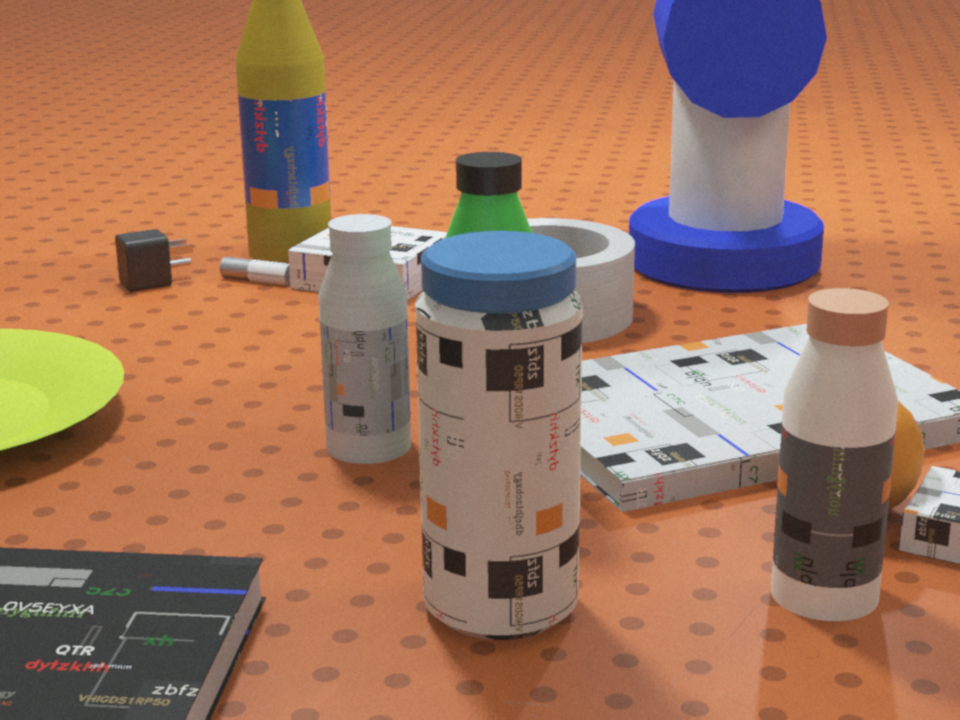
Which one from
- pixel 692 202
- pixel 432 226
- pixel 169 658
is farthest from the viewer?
pixel 432 226

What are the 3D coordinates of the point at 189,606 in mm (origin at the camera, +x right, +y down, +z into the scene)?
(-112, 95, 586)

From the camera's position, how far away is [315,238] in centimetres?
102.0

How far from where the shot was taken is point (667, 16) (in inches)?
37.16

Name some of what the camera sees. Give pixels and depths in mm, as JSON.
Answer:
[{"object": "battery", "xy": [255, 270], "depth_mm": 1014}]

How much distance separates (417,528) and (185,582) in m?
0.12

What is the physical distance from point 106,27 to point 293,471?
148.4 centimetres

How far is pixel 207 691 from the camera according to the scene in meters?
0.55

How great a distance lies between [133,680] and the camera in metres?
0.54

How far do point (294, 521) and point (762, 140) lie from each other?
0.45m

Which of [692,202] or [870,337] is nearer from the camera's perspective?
[870,337]

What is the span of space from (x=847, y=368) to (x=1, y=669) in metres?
0.33

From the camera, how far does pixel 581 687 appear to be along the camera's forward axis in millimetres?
565

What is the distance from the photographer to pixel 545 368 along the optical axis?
554 millimetres

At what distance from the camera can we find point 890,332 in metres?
0.92

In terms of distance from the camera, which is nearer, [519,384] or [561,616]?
[519,384]

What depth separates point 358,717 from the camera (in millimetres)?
549

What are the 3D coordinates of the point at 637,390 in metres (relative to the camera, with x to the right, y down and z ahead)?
(0.082, 0.016, 0.795)
